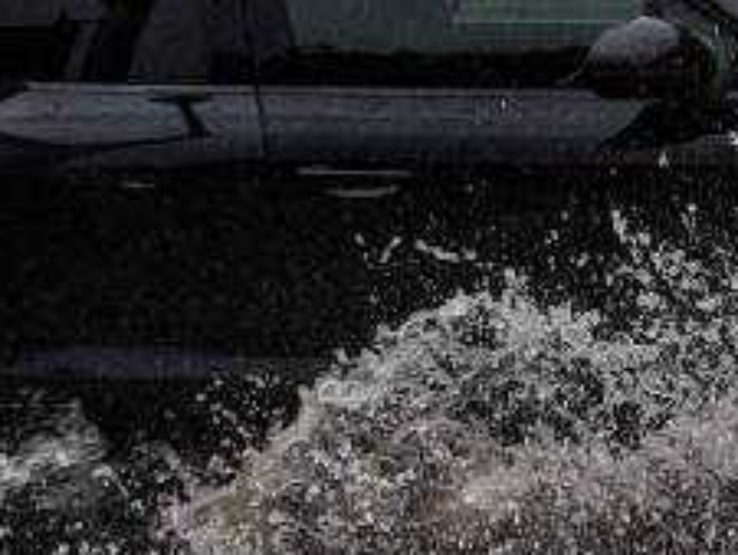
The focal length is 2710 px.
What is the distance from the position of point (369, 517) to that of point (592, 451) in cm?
54

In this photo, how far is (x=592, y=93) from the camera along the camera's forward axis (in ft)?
18.4

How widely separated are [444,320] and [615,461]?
1.49 feet

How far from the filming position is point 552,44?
5711 mm

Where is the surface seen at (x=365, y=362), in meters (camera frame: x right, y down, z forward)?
(-0.01, 0.18, 5.62)

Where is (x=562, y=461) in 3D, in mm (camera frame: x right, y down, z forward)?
(398, 379, 5575)

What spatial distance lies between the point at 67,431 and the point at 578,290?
1165 mm

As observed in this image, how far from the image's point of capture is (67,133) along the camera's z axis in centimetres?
581

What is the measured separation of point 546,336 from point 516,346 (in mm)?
65

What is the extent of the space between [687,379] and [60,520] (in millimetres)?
1452

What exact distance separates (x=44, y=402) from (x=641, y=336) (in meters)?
1.30

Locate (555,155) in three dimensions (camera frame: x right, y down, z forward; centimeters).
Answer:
(38, -25, 555)

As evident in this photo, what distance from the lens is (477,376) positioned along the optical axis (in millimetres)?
5553

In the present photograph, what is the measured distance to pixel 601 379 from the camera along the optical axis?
5.51m

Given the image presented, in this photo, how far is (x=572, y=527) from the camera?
562cm

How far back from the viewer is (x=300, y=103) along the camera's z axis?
573cm

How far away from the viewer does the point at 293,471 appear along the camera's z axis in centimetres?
571

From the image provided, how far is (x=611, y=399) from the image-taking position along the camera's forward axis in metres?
5.51
